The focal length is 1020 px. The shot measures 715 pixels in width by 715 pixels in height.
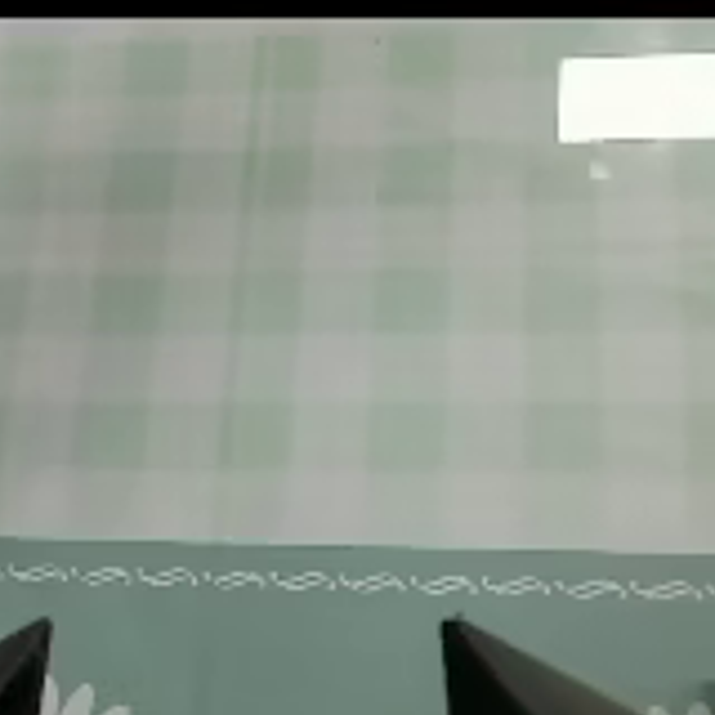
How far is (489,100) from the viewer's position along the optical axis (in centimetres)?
60.8

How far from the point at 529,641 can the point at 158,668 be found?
0.18 m

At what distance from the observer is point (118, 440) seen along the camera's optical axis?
0.55 meters

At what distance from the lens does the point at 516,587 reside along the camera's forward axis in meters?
0.51

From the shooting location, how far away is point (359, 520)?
1.716ft

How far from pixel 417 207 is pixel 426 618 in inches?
8.93

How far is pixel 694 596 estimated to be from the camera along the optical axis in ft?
1.65

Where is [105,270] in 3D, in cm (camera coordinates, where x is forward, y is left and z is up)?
(58.2, 14.5, 5.1)

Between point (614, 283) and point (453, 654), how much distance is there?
405mm

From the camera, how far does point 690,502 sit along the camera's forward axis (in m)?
0.52

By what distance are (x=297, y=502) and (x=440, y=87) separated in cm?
25.7

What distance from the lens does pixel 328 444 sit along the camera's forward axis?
1.766 feet

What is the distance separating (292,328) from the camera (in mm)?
563

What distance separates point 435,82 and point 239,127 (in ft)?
0.38

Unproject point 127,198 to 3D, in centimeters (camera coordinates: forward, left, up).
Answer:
(59.8, 13.4, 9.3)

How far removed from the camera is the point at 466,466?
1.741 ft

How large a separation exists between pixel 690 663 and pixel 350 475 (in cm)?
18.3

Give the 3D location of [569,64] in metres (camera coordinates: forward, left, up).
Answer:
(0.614, -0.118, 0.164)
